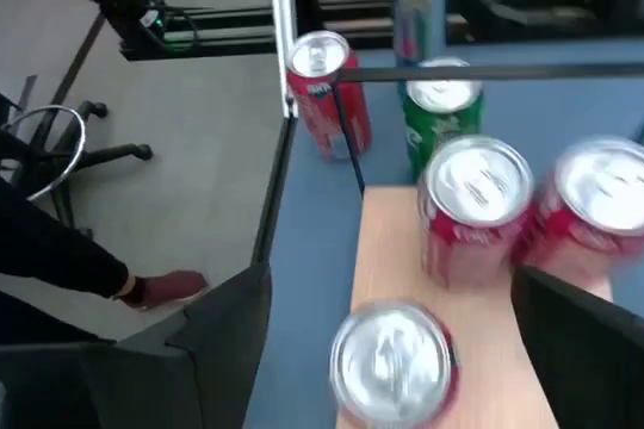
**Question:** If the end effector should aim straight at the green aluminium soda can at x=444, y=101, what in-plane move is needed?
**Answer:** 5.1 cm to the right and 3.5 cm up, then it's aligned.

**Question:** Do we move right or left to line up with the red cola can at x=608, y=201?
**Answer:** Right.

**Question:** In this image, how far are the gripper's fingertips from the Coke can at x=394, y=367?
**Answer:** It measures 7.8 cm.

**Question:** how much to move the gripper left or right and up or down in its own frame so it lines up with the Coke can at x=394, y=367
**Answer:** In the gripper frame, pointing the fingers straight at the Coke can at x=394, y=367 calls for a shift of 0.4 cm to the right and 6.7 cm down.

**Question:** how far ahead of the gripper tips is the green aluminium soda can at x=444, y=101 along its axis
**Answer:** About 20.1 cm.

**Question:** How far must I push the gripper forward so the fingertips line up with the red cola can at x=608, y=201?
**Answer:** About 8.6 cm.

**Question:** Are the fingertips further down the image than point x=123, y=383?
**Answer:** No.

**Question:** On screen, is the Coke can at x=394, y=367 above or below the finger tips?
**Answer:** The Coke can at x=394, y=367 appears below the finger tips in the photo.

